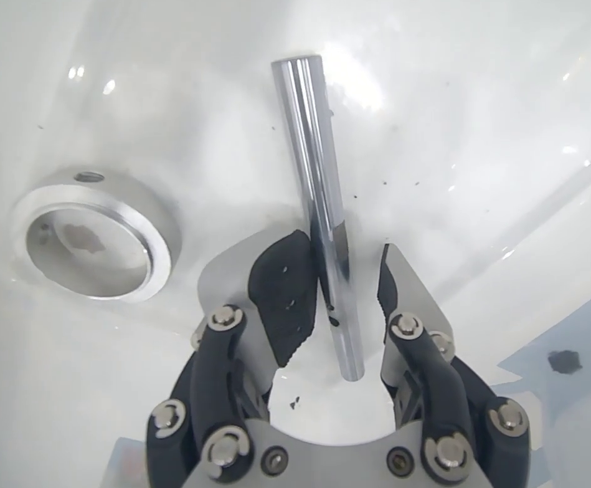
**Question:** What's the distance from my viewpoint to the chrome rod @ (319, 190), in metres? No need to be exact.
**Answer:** Its depth is about 0.11 m.

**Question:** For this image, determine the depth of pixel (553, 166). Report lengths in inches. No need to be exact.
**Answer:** Roughly 4 in from the viewpoint.

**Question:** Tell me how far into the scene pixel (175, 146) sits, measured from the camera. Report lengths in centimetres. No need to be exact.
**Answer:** Its depth is about 11 cm.

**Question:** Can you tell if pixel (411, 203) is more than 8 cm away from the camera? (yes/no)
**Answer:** yes

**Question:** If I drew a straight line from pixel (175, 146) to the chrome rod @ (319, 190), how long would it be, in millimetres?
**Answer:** It comes to 53 mm.

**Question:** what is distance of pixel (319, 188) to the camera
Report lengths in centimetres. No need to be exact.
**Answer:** Looks like 11 cm.

